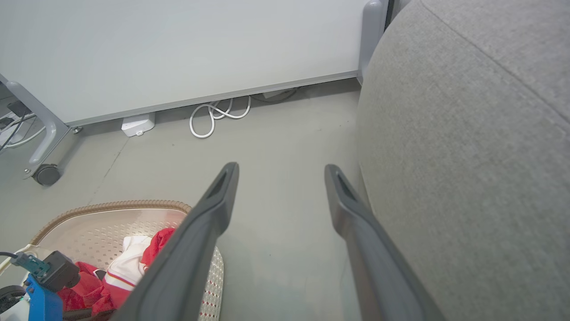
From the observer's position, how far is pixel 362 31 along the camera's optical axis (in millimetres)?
504

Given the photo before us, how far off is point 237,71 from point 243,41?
0.08 metres

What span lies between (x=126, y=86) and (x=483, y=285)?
76.4 centimetres

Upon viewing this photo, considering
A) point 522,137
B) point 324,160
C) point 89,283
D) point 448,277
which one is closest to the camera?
point 522,137

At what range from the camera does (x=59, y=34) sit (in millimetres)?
470

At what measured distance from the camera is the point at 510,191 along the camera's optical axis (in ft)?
0.32

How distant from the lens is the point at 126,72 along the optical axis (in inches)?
21.82

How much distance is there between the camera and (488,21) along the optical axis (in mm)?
137

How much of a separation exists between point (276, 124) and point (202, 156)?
0.22 meters

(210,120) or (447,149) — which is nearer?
(447,149)

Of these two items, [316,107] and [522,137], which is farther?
[316,107]

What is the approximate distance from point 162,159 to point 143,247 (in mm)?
293

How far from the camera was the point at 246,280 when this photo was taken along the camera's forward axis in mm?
382

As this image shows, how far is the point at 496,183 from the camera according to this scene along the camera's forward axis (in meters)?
0.10

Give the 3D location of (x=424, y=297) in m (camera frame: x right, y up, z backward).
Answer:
(0.035, -0.034, -0.052)

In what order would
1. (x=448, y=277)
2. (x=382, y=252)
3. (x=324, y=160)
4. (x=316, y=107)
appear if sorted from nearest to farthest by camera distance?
(x=382, y=252) < (x=448, y=277) < (x=324, y=160) < (x=316, y=107)

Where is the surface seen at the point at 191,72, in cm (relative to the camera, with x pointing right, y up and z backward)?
(-23.7, 22.7, -56.4)

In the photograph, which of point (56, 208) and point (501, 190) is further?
point (56, 208)

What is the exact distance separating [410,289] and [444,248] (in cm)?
11.2

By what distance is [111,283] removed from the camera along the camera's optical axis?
30.5 centimetres

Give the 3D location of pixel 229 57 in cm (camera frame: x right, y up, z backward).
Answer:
(-13.3, 25.3, -54.0)

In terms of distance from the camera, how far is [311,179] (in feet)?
1.60

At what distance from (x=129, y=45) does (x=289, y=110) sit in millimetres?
429
